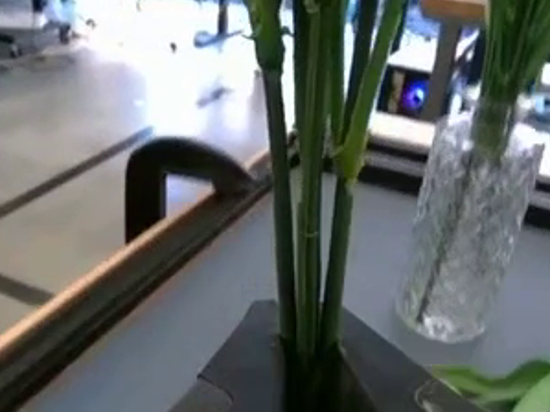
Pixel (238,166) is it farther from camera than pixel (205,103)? No.
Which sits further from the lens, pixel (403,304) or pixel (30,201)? pixel (30,201)
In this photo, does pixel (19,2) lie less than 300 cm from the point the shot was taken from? No.
